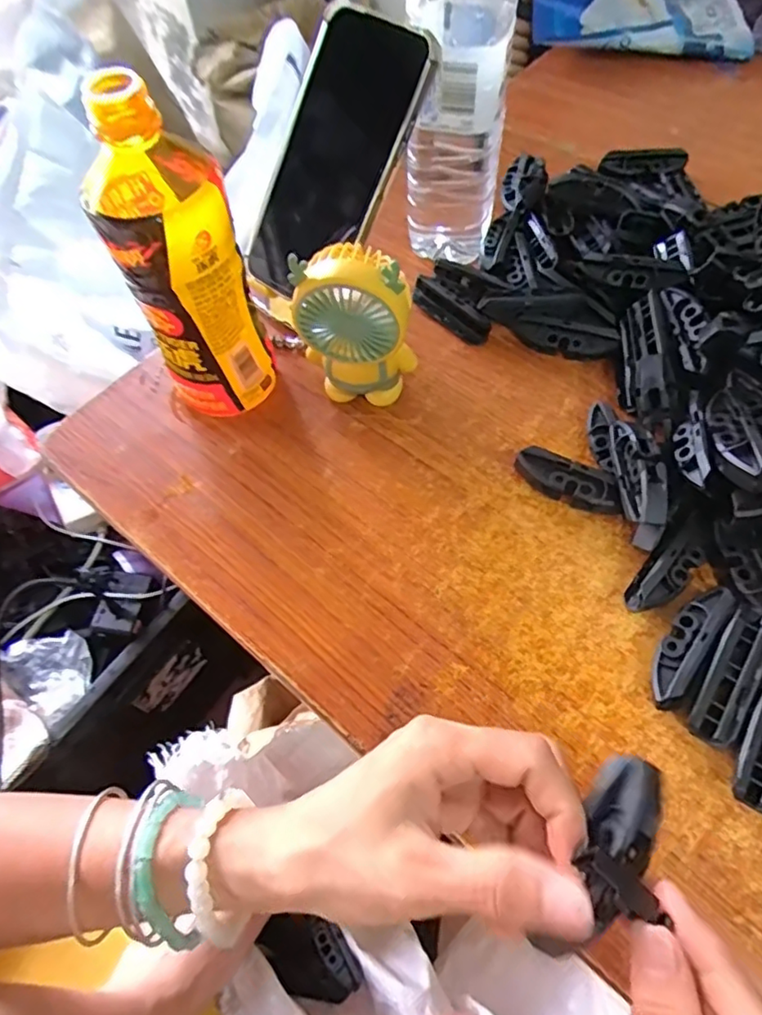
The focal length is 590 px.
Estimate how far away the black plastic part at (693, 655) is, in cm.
30.2
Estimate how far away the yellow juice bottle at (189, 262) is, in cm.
34.6
